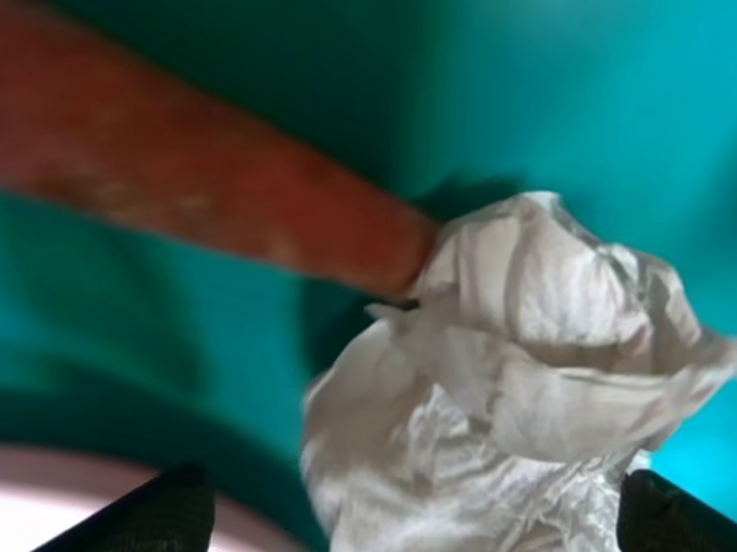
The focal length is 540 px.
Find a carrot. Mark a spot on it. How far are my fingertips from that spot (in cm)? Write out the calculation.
Where the fingertips would meet: at (412, 490), depth ≈ 9.5 cm
Carrot: at (27, 106), depth ≈ 5.8 cm
Ahead = object depth - fingertip depth = 5.8 - 9.5 = -3.7 cm
Right of the fingertips ≈ -4.1 cm
Down from the fingertips ≈ -5.5 cm
Straight-line distance = √(ahead² + right² + down²) = √((-3.7)² + (-4.1)² + (-5.5)²) = 7.8 cm
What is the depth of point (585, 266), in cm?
7.6
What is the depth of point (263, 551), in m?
0.117
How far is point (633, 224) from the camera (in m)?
0.092
